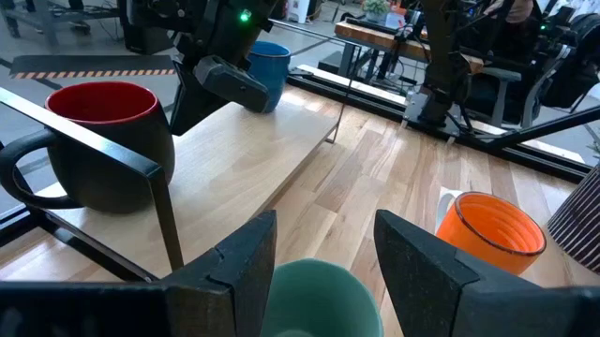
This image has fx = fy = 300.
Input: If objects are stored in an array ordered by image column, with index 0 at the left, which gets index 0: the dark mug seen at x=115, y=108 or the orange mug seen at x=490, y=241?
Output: the dark mug
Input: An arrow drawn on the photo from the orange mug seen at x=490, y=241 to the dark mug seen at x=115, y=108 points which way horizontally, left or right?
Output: left
